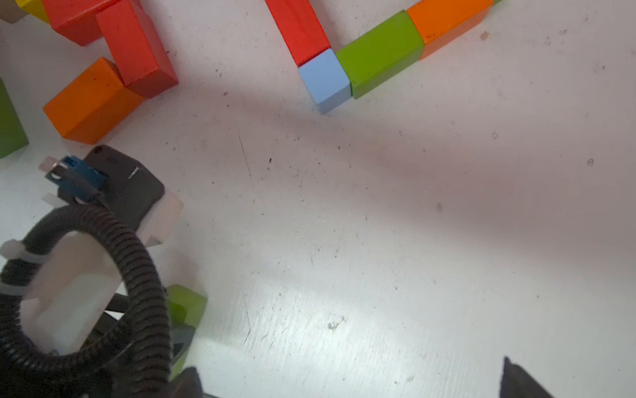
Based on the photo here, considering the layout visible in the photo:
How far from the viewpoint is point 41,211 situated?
31.3 cm

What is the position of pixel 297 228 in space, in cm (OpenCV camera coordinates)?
(-1.5, 2.2, 28.3)

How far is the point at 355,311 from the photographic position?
0.28m

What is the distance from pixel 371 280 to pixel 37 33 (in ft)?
1.13

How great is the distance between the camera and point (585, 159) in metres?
0.25

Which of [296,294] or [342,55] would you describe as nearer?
[342,55]

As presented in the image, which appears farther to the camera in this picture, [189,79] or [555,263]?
[189,79]

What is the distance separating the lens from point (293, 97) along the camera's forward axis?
0.29m

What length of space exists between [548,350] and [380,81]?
0.785ft

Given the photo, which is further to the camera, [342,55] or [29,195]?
[29,195]

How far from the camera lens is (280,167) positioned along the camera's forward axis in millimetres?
287

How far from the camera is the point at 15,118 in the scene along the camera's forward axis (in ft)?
1.03

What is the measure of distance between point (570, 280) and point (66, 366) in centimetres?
31.7

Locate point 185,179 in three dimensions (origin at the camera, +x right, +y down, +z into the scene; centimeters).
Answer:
(-10.6, -1.5, 29.7)

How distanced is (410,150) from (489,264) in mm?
106

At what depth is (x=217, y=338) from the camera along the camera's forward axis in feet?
0.95

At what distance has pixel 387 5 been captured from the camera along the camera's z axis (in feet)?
0.92

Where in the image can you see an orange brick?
(91, 99)
